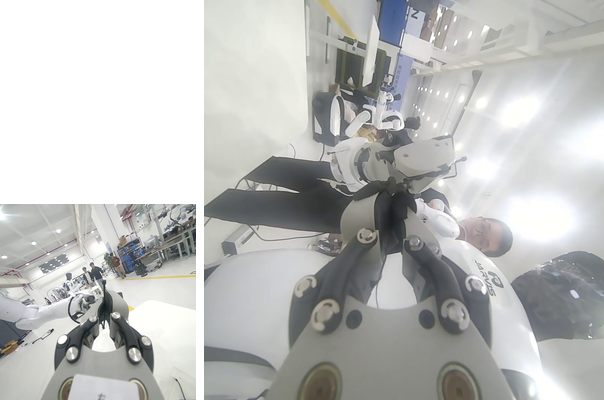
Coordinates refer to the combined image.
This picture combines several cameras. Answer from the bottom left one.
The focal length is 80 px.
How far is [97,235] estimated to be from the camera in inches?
235.91

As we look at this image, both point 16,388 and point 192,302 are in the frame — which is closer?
point 192,302

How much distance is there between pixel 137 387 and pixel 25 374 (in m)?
2.805

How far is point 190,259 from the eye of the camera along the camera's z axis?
230.6cm

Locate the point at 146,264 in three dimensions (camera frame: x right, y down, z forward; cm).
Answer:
(225.7, -174.5, 350.4)

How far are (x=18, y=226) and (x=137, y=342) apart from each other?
6202mm

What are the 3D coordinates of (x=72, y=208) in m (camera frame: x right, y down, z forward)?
(-1.347, -4.977, 4.137)

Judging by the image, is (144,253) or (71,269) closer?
(144,253)

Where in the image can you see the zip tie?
(104, 294)

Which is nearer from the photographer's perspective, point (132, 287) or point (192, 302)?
point (192, 302)

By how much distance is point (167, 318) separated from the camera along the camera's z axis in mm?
420

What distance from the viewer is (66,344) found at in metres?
0.070

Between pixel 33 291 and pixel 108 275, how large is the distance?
226.13 inches

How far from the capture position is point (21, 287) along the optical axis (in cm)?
645.2

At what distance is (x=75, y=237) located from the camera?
6.427 metres

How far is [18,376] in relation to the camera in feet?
6.545

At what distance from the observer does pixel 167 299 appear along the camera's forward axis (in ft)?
4.808
